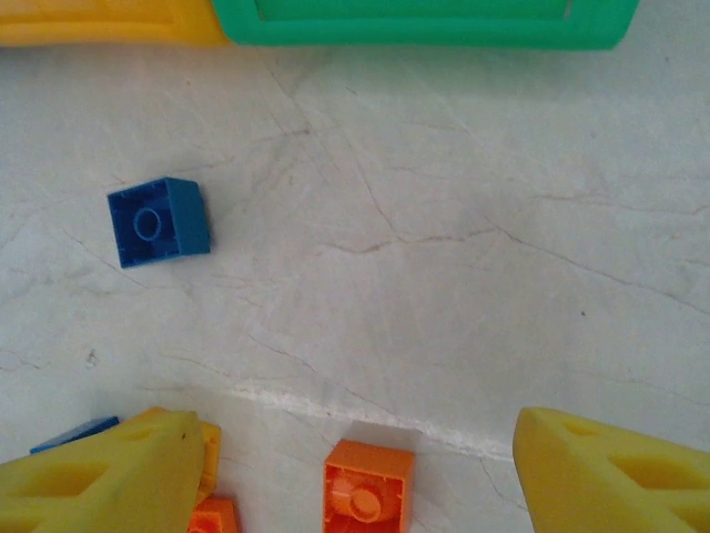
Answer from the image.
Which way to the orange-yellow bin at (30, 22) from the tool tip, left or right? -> Left, as far as I can tell.
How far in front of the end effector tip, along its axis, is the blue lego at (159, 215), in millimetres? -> The blue lego at (159, 215) is 95 mm ahead.
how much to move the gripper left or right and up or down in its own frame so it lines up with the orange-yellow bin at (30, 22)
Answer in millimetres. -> You'd move 124 mm to the left and 83 mm up.
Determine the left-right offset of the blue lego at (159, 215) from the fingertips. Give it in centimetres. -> From here, 7.8 cm to the left.
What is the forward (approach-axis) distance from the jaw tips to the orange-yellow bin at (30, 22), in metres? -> 0.121 m ahead.
